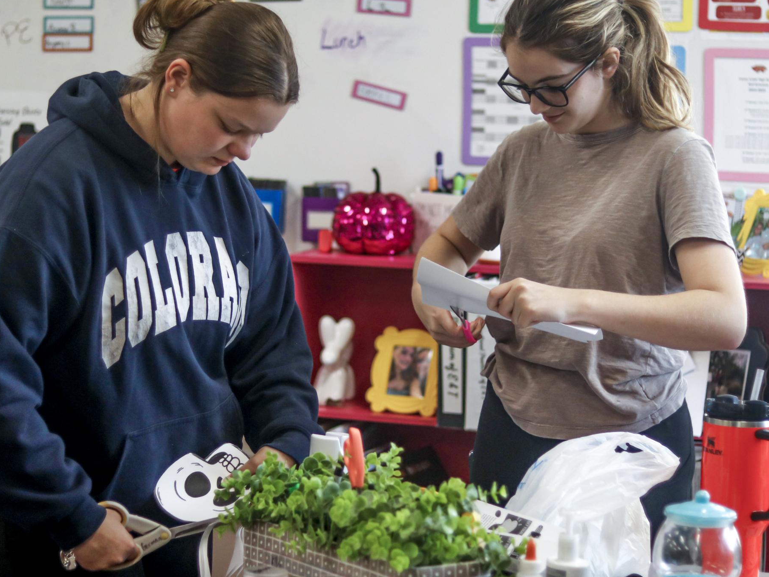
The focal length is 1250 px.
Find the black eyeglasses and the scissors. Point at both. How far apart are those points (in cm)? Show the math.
Black eyeglasses: pixel (541, 91), depth ≈ 175.4 cm
Scissors: pixel (152, 532), depth ≈ 155.0 cm
Difference in the image plane ≈ 77.3 cm
Depth difference = 175.4 - 155.0 = 20.4 cm
Straight-line distance = √(difference in the image plane² + depth difference²) = √(77.3² + 20.4²) = 79.9 cm
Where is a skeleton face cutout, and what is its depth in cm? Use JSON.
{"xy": [198, 484], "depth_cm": 164.9}
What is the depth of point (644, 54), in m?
1.766
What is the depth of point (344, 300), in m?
3.225
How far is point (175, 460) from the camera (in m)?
1.698
